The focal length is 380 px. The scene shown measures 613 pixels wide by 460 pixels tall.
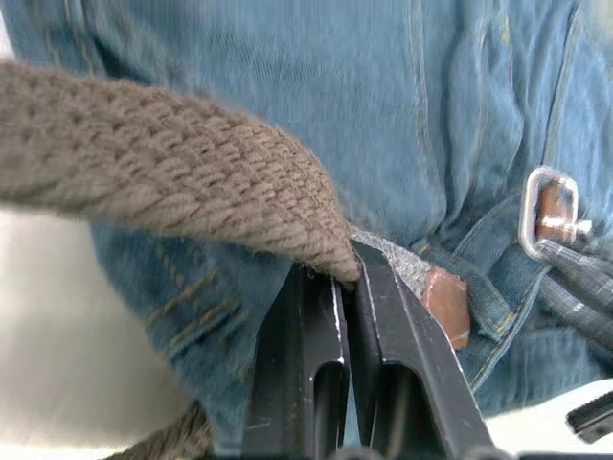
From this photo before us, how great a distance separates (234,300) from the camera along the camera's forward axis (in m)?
0.097

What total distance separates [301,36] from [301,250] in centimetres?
9.3

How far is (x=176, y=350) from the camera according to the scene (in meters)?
0.092

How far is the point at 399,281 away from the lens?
73mm

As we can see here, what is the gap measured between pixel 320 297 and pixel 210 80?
7.6 cm

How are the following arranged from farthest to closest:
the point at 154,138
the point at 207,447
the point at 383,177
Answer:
the point at 383,177
the point at 207,447
the point at 154,138

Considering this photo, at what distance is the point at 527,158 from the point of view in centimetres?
20.5

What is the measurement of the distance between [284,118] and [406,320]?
8.6 centimetres

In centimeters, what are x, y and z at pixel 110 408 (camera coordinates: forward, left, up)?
(9.5, 4.9, -4.6)

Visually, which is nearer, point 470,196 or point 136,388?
point 136,388

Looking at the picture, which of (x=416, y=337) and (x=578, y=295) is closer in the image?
(x=416, y=337)

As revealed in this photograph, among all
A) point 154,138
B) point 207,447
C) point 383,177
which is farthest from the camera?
point 383,177

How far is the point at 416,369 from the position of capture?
5.8cm

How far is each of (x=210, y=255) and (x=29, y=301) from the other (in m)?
0.043

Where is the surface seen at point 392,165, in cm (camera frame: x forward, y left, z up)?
(15.7, -3.6, 2.5)

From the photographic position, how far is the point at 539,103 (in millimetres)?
216

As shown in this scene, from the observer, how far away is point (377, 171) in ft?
0.500

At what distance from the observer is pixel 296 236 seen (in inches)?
2.52

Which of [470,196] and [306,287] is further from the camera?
[470,196]

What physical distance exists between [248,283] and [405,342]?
0.155 ft

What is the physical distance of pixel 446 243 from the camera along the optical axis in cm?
16.2

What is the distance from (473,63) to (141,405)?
197 millimetres

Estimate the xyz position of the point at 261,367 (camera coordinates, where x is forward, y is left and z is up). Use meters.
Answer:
(0.060, 0.007, -0.022)
